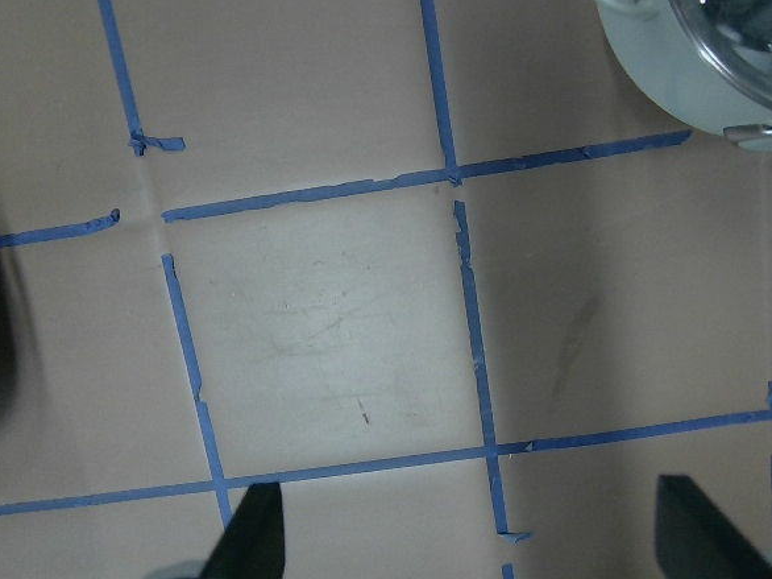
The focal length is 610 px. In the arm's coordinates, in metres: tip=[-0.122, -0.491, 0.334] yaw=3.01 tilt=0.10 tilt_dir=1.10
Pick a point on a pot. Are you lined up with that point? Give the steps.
Pot: at (748, 71)
Going straight down, the gripper lands at: (446, 262)
Error right in the picture ~ 0.163 m
Error up in the picture ~ 0.130 m
Picture right, in the arm's axes = (cos(yaw), sin(yaw)) = (cos(3.01), sin(3.01)) = (-0.991, 0.131)
Picture up, in the arm's axes = (-sin(yaw), cos(yaw)) = (-0.131, -0.991)
Move = error right * picture right + error up * picture up = 0.163 * (-0.991, 0.131) + 0.130 * (-0.131, -0.991) = (-0.179, -0.107) m
Goal = tip + move = (-0.122, -0.491) + (-0.179, -0.107) = (-0.301, -0.598) m
Length of the move = sqrt((-0.179)**2 + (-0.107)**2) = 0.209 m
Lined up (within 0.02 m)? 0.209 >= 0.02, so no
